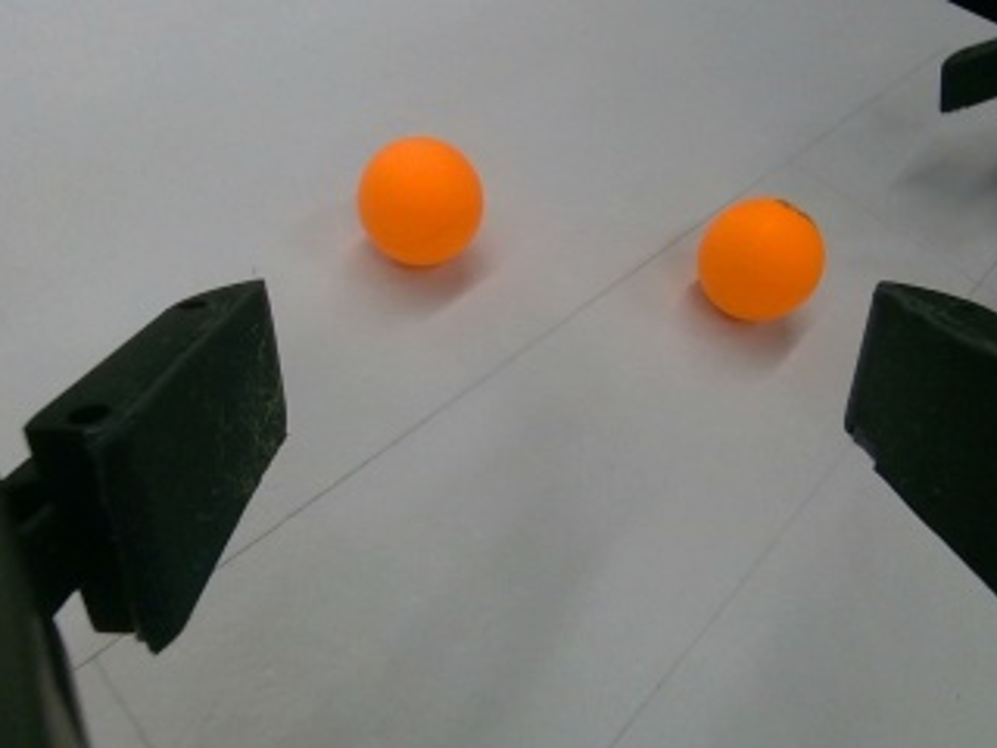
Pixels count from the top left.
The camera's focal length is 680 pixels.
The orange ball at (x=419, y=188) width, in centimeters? 3.7 cm or so.
